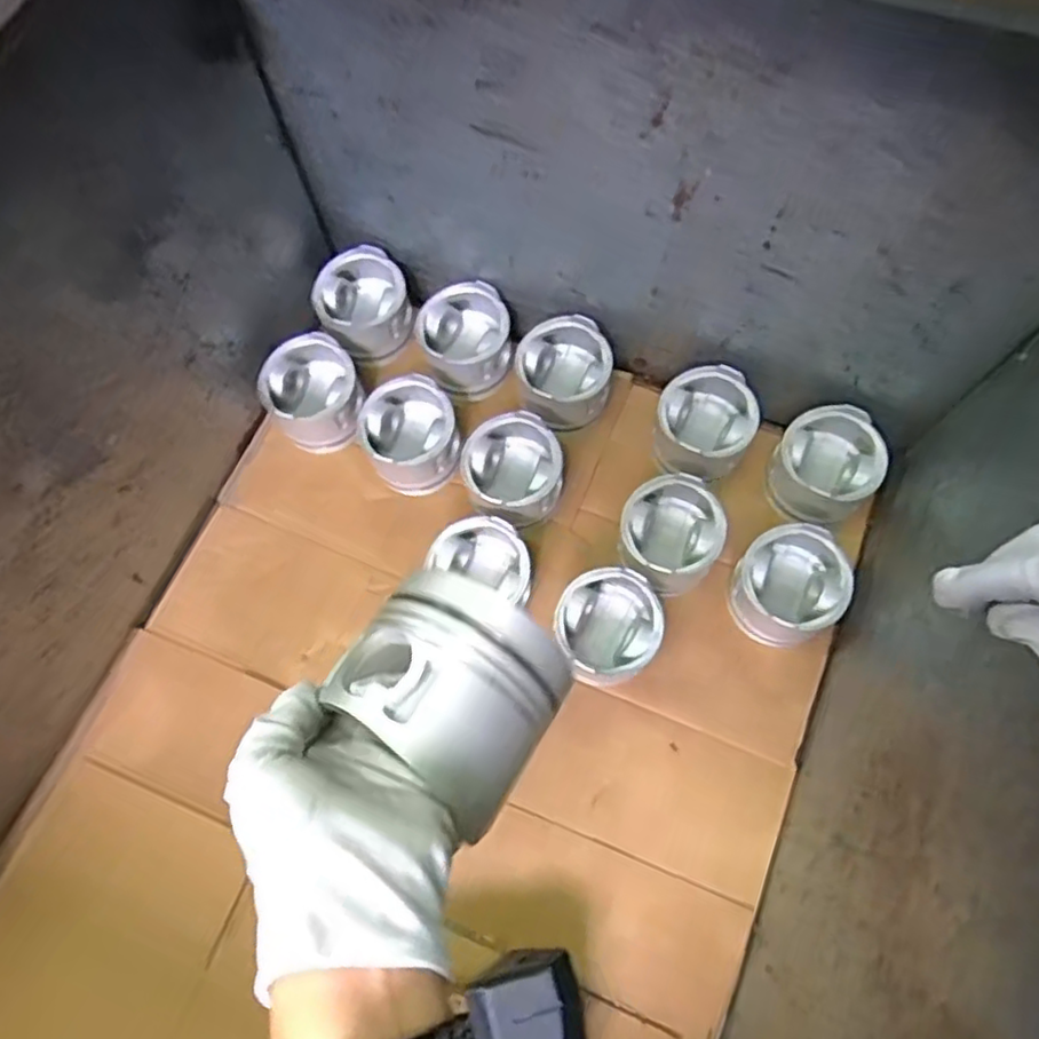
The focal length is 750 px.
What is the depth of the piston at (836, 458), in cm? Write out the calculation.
Endpoints: (827, 404), (828, 527)
Actual span: about 12.6 cm
Span in pixels = sqrt((828 - 827)^2 + (527 - 404)^2) = 123 px
Depth = focal length * actual span / span in pixels = 750 * 12.6 / 123 = 76.8 cm
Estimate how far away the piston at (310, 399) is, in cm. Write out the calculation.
Endpoints: (313, 332), (313, 452)
Actual span: about 13.5 cm
Span in pixels = 452 - 332 = 120 px
Depth = focal length * actual span / span in pixels = 750 * 13.5 / 120 = 84.4 cm
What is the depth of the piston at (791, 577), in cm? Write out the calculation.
Endpoints: (730, 587), (853, 587)
Actual span: about 12.3 cm
Span in pixels = 853 - 730 = 123 px
Depth = focal length * actual span / span in pixels = 750 * 12.3 / 123 = 75.0 cm
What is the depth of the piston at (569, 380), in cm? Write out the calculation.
Endpoints: (564, 315), (564, 431)
Actual span: about 12.8 cm
Span in pixels = 431 - 315 = 116 px
Depth = focal length * actual span / span in pixels = 750 * 12.8 / 116 = 82.8 cm
